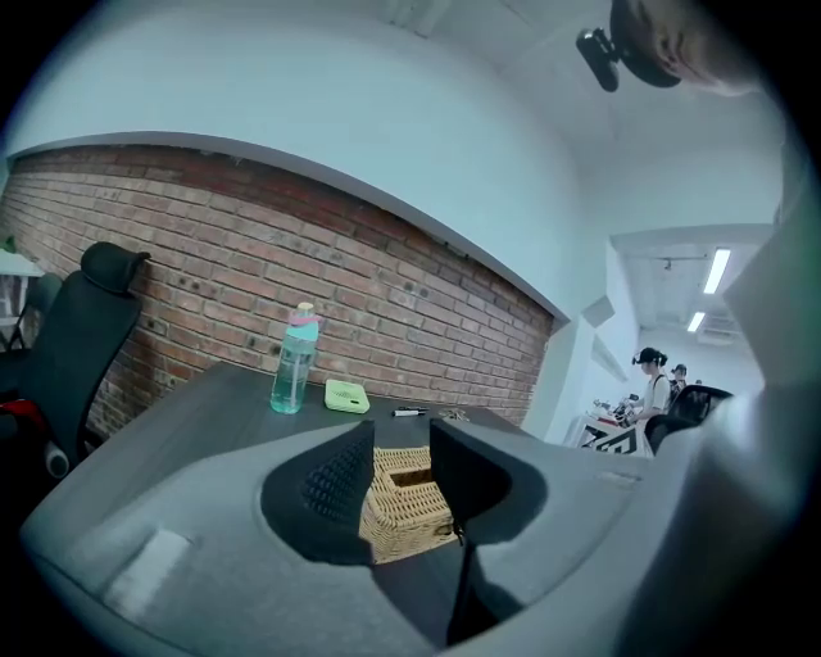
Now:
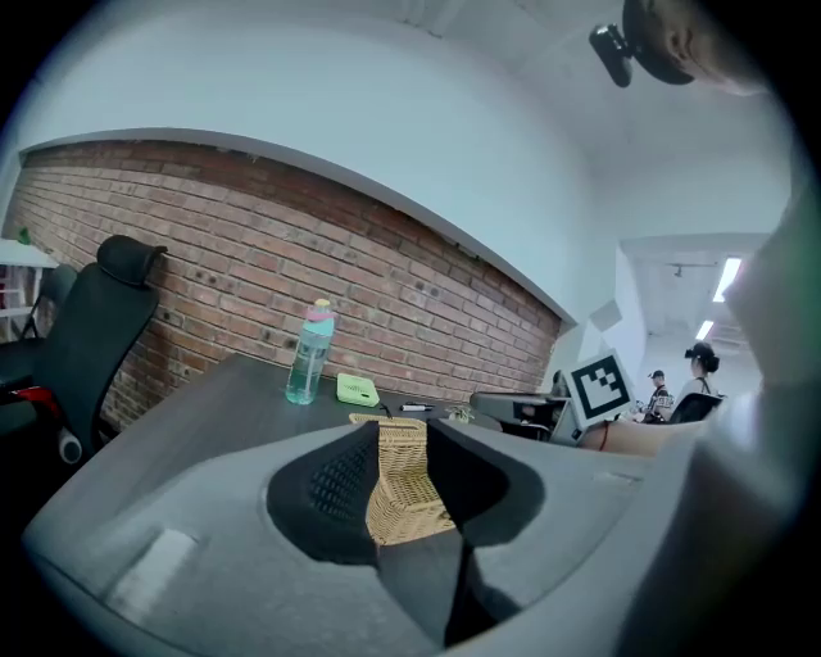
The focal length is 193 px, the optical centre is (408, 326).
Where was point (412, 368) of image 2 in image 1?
[403, 372]
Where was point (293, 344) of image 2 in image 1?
[277, 350]
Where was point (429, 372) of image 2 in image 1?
[421, 375]
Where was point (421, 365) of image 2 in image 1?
[413, 368]
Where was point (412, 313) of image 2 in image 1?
[401, 315]
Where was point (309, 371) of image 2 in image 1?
[294, 378]
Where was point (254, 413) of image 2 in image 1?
[238, 424]
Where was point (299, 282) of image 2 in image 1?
[284, 286]
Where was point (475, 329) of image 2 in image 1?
[467, 329]
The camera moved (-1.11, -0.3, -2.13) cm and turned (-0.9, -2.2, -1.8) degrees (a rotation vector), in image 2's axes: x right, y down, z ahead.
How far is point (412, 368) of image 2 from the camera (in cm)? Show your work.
Same point in image 1: (403, 372)
Lens distortion: small
Corrected for the turn = (403, 372) rotated by (0.9, 2.2, 1.8) degrees = (409, 369)
Shift in x = 409 - 412 = -3 px, too small to triangulate
Estimated depth ≈ 80.0 cm
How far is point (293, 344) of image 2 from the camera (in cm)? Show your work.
Same point in image 1: (277, 350)
Lens distortion: too large to triangulate
Estimated depth ≈ 61.7 cm
